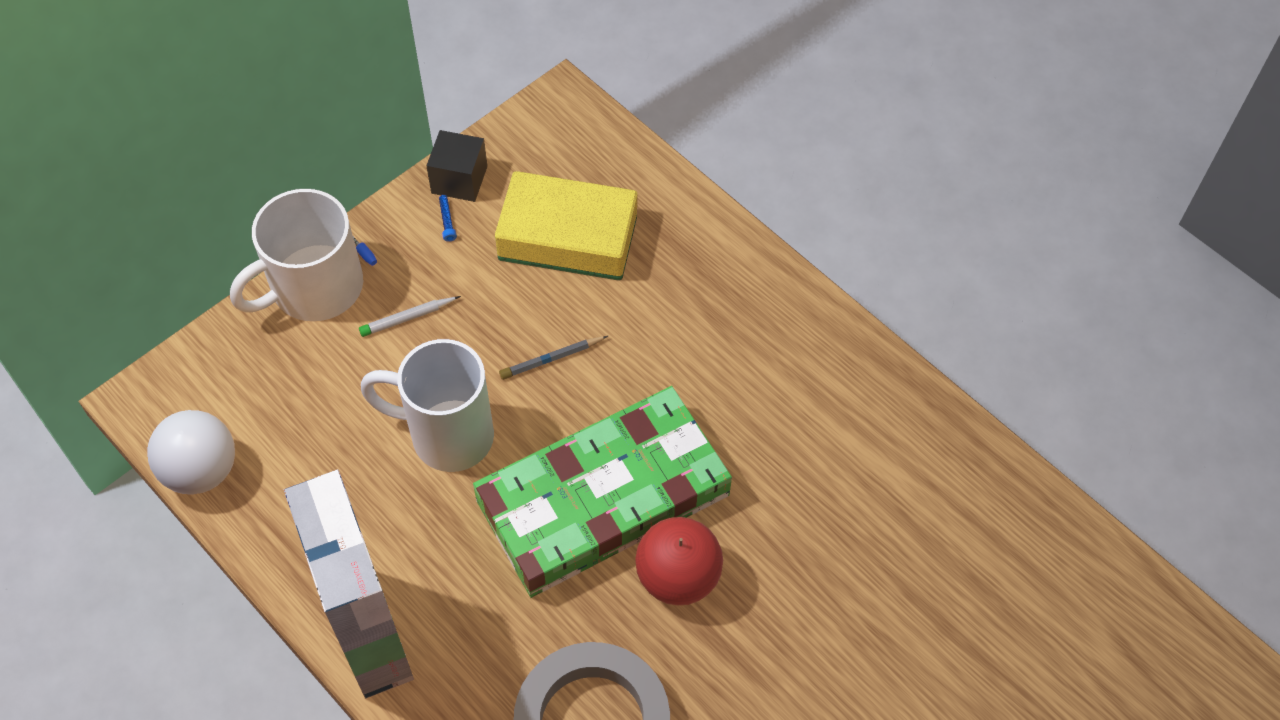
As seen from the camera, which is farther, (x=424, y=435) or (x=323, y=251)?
(x=323, y=251)

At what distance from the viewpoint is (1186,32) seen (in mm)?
2300

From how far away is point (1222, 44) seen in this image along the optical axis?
2289 millimetres

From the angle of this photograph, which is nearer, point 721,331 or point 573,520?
point 573,520

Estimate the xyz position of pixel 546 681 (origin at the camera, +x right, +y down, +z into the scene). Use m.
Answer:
(-0.069, 0.238, 1.141)

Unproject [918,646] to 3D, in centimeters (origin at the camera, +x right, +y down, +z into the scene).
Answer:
(21.3, 21.9, 118.2)

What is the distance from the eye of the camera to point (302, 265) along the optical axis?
1254 millimetres

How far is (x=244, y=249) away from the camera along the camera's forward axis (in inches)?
70.60

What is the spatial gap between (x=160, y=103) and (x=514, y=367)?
51.6 cm

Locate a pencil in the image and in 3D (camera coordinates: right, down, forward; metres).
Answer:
[548, 357], at (-0.077, -0.002, 1.298)

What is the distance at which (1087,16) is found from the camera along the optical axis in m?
2.315

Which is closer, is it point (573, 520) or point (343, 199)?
point (573, 520)

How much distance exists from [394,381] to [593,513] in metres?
0.186

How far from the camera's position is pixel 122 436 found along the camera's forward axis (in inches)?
49.88

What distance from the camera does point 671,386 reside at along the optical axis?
1.254 m

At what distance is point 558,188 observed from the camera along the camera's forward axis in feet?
4.429

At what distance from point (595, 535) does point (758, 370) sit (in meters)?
0.218

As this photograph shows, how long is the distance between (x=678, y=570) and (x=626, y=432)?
135 millimetres

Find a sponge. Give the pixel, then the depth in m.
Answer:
[566, 225], 1.330 m
